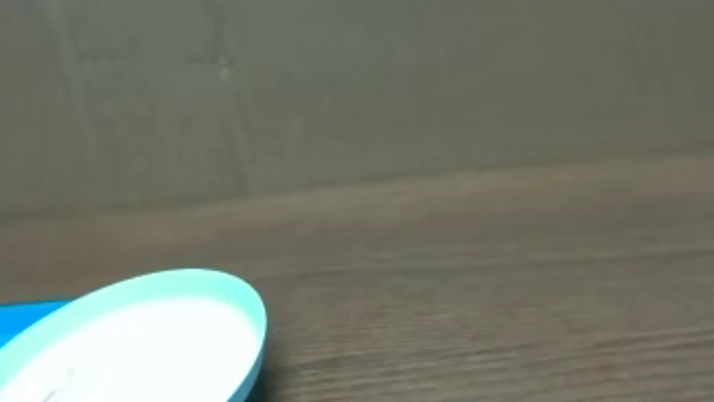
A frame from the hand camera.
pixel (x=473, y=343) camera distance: 16.0 in
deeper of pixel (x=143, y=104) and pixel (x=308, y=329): Pixel (x=143, y=104)
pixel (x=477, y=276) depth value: 18.6 in
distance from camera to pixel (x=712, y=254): 17.9 in
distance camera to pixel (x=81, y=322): 17.4 in
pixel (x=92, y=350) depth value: 16.9 in
